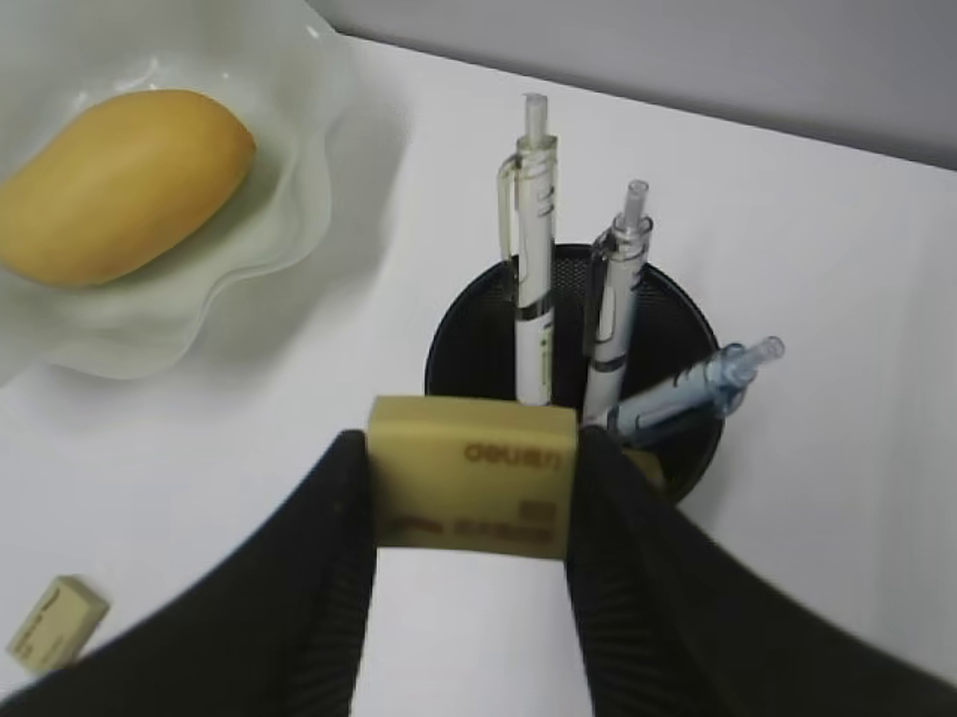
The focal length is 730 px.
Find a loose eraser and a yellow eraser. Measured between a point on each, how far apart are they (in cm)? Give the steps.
Loose eraser: at (56, 623), depth ≈ 28.5 cm
Yellow eraser: at (470, 480), depth ≈ 10.7 cm
Gap in the image plane ≈ 18.6 cm
Depth gap = 28.5 - 10.7 = 17.8 cm
Distance = sqrt(gap in the image plane^2 + depth gap^2) = sqrt(18.6^2 + 17.8^2) = 25.7 cm
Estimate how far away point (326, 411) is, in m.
0.307
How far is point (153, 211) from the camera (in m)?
0.296
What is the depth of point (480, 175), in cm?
32.9
